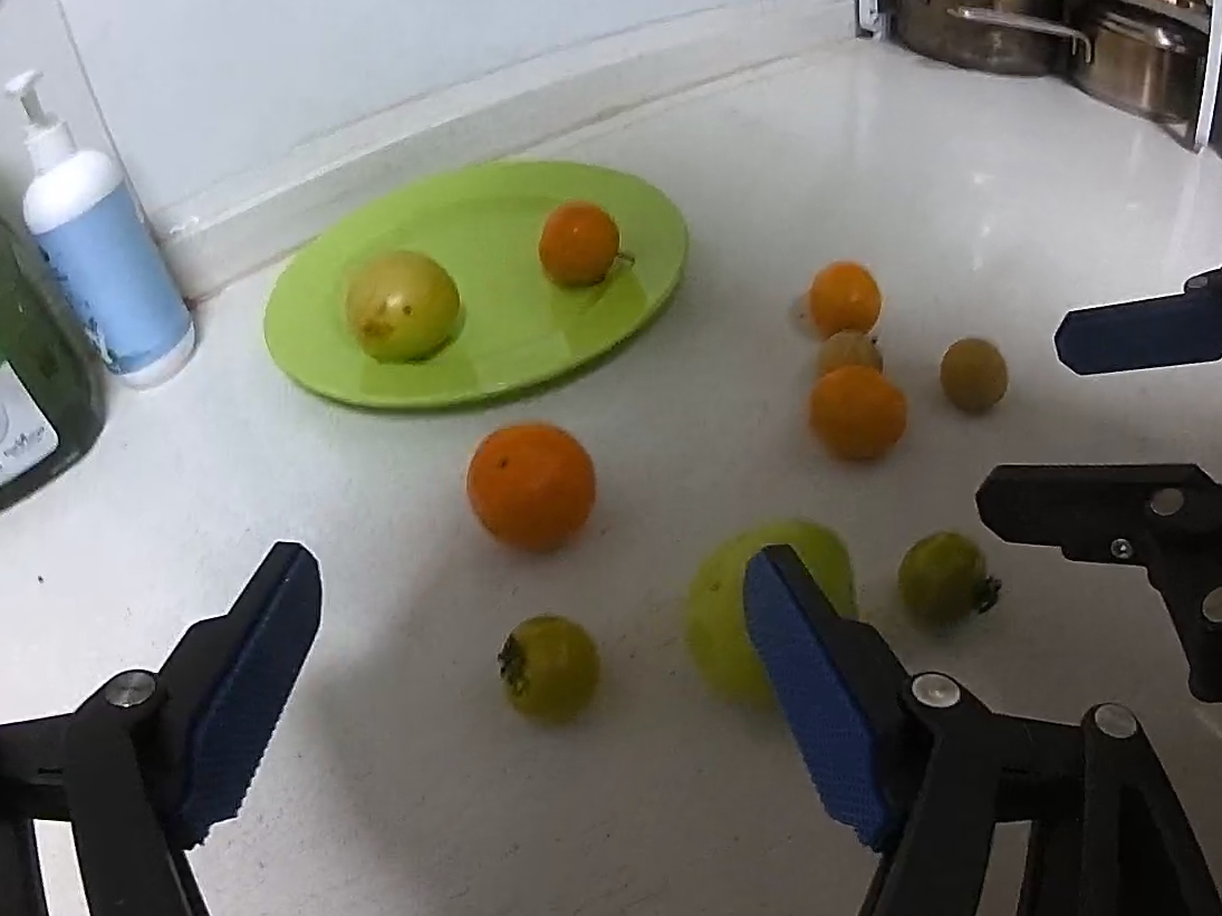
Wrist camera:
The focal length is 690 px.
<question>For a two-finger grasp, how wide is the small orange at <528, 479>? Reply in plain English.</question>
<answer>4 cm, roughly.</answer>
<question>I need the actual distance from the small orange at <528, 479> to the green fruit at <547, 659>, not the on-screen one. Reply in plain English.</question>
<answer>I'd say 6 cm.</answer>
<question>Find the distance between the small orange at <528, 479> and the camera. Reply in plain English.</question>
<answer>Roughly 21 cm from the viewpoint.</answer>
